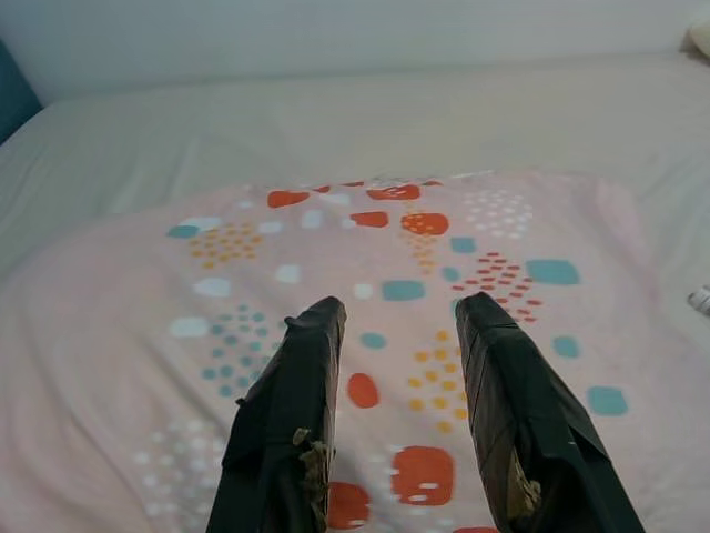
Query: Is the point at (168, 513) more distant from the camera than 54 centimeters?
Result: no
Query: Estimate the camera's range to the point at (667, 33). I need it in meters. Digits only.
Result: 0.879
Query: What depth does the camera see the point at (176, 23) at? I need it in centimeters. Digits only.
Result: 84.7
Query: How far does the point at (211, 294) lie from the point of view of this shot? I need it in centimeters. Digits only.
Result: 31.2
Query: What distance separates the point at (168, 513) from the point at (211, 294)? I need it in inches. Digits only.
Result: 5.2
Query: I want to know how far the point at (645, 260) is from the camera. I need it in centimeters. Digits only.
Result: 38.5
